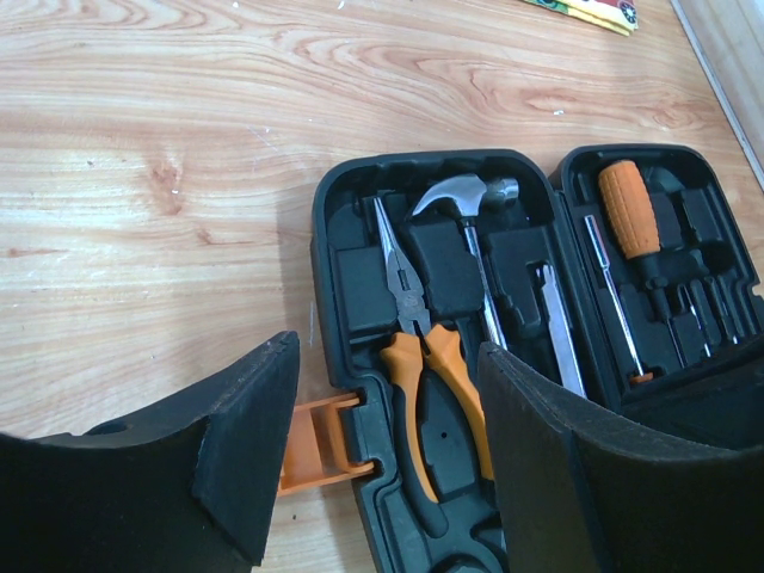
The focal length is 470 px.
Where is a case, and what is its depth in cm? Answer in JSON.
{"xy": [414, 534], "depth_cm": 20.1}
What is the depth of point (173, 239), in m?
0.220
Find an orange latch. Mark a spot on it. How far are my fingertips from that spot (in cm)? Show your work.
Where the fingertips would meet: at (386, 348), depth ≈ 14.9 cm
Orange latch: at (316, 462), depth ≈ 21.3 cm
Ahead = object depth - fingertip depth = 21.3 - 14.9 = 6.4 cm
Right of the fingertips ≈ -3.2 cm
Down from the fingertips ≈ 6.0 cm
Total distance = √(ahead² + right² + down²) = √(6.4² + (-3.2)² + 6.0²) = 9.3 cm
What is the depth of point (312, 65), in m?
0.269
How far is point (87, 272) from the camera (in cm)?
20.4
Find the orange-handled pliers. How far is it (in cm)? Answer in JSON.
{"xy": [438, 343], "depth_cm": 22.7}
